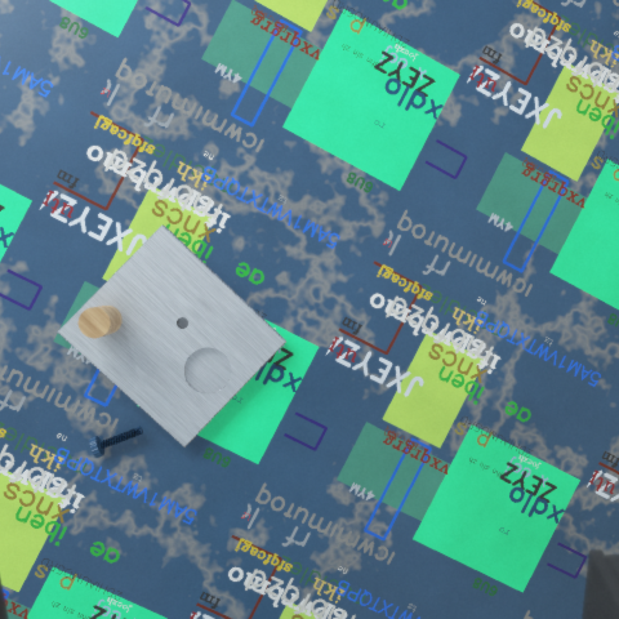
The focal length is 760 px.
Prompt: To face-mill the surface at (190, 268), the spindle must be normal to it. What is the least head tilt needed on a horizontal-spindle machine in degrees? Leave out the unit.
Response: 90

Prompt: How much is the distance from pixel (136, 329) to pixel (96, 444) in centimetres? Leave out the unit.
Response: 7

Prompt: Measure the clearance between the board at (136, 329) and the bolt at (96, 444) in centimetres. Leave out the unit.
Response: 1

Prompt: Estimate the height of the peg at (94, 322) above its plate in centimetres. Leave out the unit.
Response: 3

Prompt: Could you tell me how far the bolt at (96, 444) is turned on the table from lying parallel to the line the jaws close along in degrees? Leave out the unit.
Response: 19

